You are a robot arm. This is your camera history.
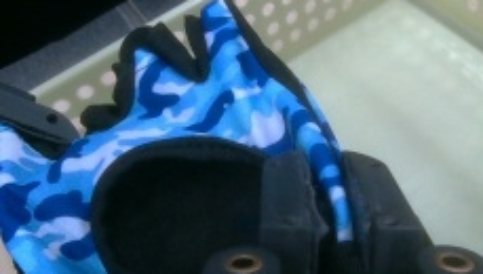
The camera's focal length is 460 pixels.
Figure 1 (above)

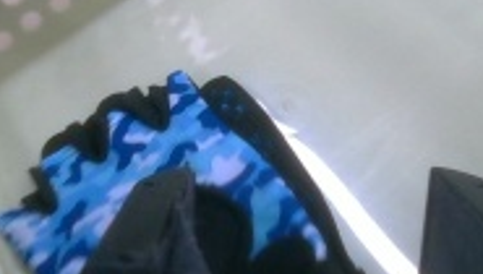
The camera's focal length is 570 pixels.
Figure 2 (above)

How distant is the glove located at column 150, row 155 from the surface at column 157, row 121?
1.4cm
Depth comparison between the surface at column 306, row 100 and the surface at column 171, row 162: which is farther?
The surface at column 306, row 100
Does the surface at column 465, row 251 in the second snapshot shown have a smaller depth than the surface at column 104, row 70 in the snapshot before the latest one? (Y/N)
Y
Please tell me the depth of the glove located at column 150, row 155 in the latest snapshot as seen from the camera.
20.6cm
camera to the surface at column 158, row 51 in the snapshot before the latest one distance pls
12.6cm
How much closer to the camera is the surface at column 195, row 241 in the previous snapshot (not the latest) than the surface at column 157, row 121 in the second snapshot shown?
11.9cm
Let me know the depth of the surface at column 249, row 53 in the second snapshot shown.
24.9cm
